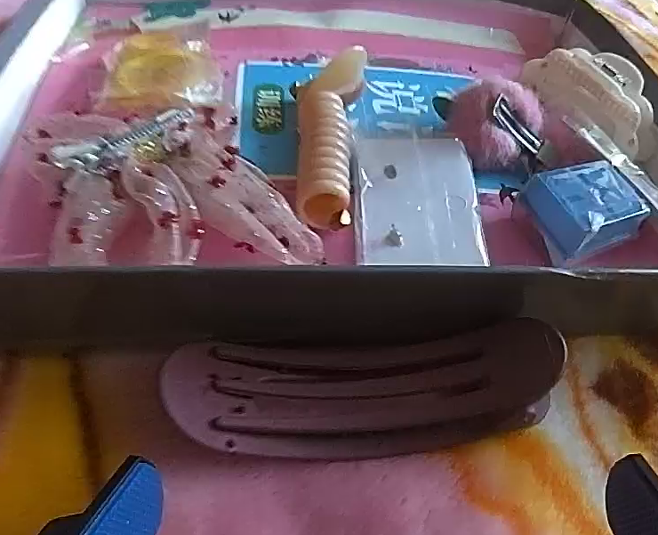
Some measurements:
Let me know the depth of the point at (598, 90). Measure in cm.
22.5 cm

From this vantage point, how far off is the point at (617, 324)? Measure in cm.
16.5 cm

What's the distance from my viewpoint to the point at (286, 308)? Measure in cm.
13.3 cm

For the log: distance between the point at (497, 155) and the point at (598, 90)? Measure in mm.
77 mm

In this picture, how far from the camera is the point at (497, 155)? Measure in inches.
7.9 in

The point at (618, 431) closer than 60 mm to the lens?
No

